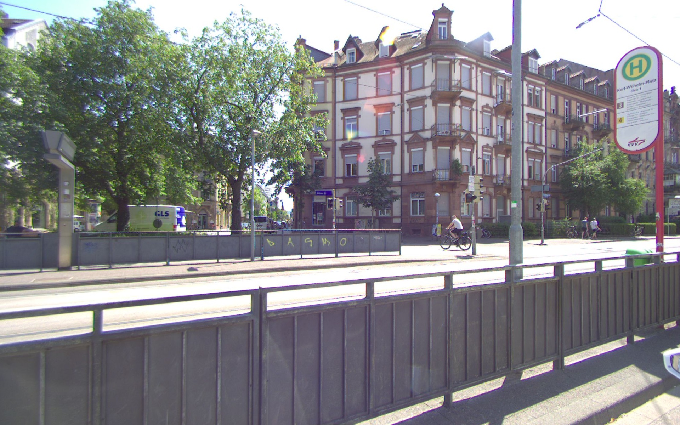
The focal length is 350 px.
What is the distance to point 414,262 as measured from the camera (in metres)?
11.8

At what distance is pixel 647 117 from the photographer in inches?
183

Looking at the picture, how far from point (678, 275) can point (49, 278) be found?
37.3 ft

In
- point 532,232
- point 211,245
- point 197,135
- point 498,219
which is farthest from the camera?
point 498,219

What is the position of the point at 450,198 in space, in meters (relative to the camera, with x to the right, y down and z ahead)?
(9.33, -1.34, 30.19)

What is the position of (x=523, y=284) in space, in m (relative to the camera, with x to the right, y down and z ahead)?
(4.09, 1.51, 7.88)

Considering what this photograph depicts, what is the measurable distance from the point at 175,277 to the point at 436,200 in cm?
2513

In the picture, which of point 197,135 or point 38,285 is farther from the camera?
point 197,135

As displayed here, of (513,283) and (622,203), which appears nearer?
(513,283)

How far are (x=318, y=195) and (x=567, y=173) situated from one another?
962 inches

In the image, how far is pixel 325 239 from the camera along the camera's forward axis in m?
12.9

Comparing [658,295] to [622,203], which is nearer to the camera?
[658,295]

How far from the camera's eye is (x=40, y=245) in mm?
8931

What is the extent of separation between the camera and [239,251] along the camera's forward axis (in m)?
11.4

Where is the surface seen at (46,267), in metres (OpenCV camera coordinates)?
(-7.90, 1.35, 9.29)

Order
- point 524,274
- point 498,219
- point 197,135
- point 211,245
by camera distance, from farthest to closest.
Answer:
1. point 498,219
2. point 197,135
3. point 211,245
4. point 524,274

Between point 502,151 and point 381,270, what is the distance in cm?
2895

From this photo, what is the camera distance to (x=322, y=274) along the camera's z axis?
9.29m

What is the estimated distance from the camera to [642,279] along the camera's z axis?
4238mm

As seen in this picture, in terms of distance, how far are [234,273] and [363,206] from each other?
24.7m

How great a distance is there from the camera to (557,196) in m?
38.5

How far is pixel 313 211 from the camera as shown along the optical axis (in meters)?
42.5

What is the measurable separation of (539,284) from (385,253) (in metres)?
6.17
